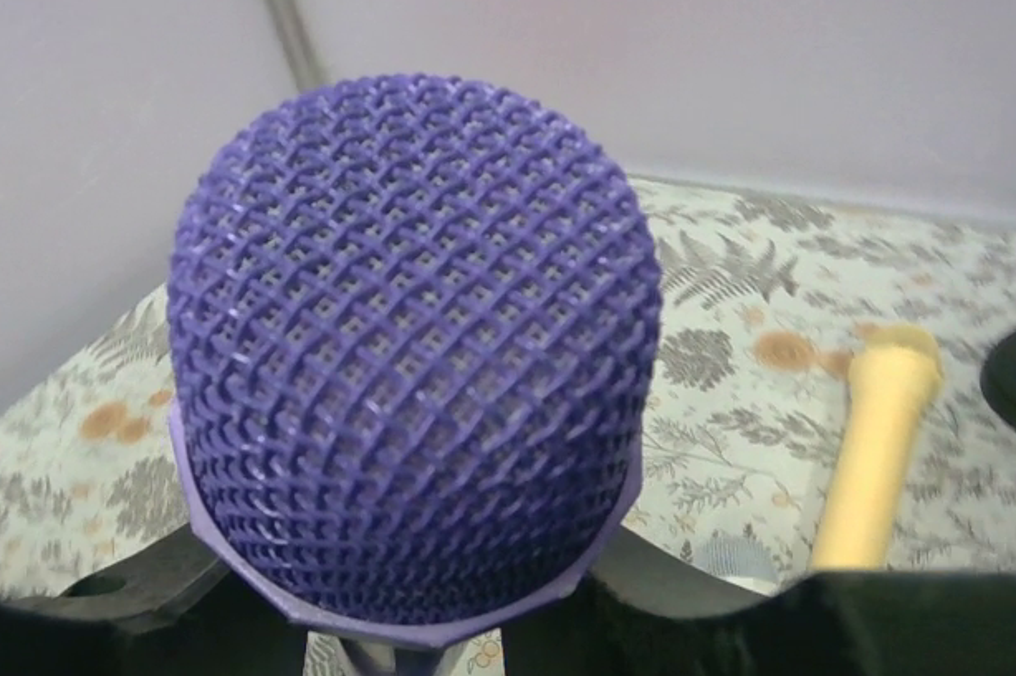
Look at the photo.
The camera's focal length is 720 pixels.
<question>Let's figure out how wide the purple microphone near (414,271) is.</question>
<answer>About 5.8 centimetres across.</answer>
